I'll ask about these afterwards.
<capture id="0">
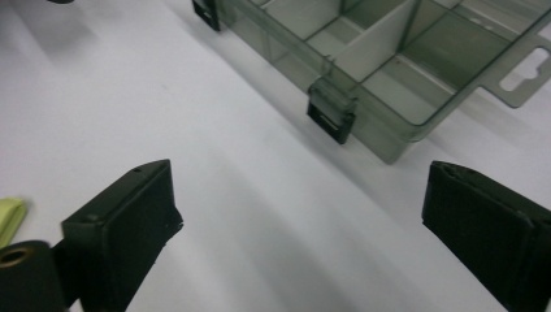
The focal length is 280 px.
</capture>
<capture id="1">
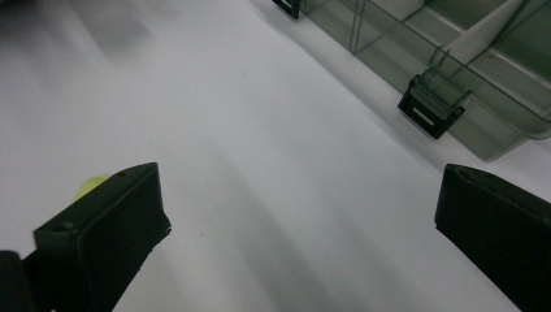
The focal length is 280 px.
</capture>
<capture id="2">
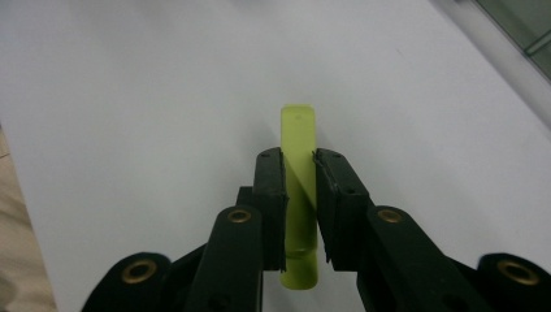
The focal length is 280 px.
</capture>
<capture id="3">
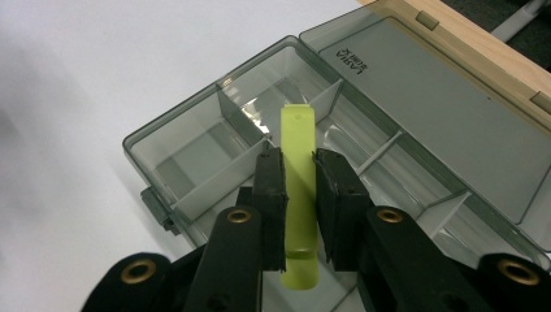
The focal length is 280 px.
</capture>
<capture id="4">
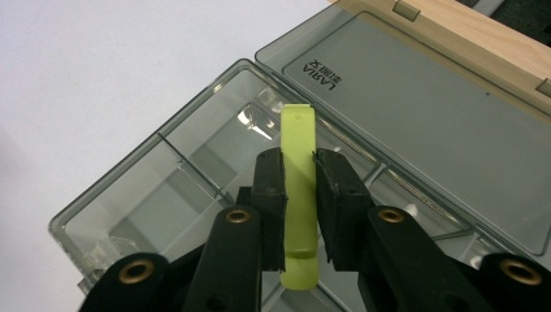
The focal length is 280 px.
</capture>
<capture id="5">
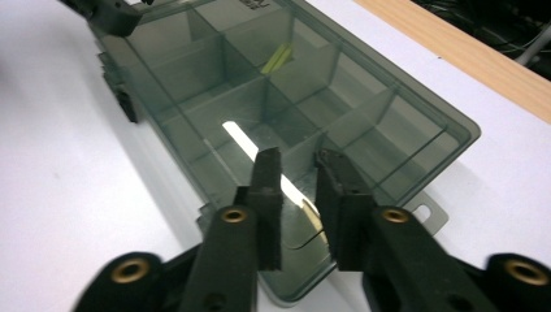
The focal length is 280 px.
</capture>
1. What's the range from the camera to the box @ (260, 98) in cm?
17.2
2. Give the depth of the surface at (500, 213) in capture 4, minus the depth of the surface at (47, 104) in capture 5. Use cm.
-2.6
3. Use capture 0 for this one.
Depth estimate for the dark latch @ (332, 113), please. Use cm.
13.4
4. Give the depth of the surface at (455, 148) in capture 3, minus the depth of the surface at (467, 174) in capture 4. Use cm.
3.4
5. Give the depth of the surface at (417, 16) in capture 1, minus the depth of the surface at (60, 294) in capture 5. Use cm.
5.1
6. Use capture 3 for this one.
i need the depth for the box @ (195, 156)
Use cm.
19.7
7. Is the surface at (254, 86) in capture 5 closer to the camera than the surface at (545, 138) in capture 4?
Yes.
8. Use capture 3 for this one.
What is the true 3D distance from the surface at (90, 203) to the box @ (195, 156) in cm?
7.3
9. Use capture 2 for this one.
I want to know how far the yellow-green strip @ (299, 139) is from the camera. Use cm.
10.4
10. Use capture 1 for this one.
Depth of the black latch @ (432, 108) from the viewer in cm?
13.2
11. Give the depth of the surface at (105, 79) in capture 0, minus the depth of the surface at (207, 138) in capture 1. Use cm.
2.5
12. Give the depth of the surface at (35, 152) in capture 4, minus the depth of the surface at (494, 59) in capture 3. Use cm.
-9.4
